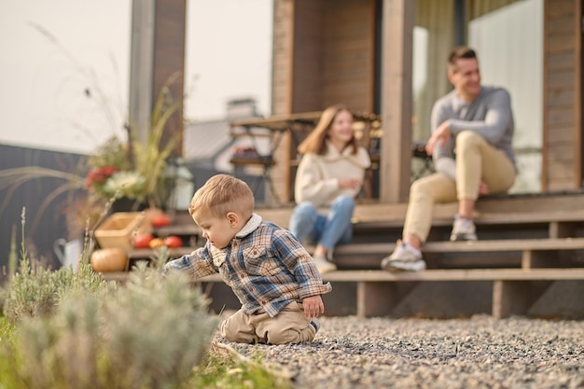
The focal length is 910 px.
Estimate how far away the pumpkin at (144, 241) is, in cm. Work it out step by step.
Edges: (134, 238), (153, 238)
True size ≈ 13.8 cm
Size in pixels = 153 - 134 = 19 px
Distance from the camera = focal length · true size / size in pixels = 910 · 13.8 / 19 = 660.9 cm
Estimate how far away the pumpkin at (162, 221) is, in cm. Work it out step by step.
Edges: (151, 220), (171, 220)
True size ≈ 15.4 cm
Size in pixels = 171 - 151 = 20 px
Distance from the camera = focal length · true size / size in pixels = 910 · 15.4 / 20 = 700.7 cm
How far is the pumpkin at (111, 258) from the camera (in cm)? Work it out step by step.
Edges: (90, 261), (127, 258)
True size ≈ 26.8 cm
Size in pixels = √((127 - 90)² + (261 - 258)²) = 37 px
Distance from the camera = focal length · true size / size in pixels = 910 · 26.8 / 37 = 659.1 cm
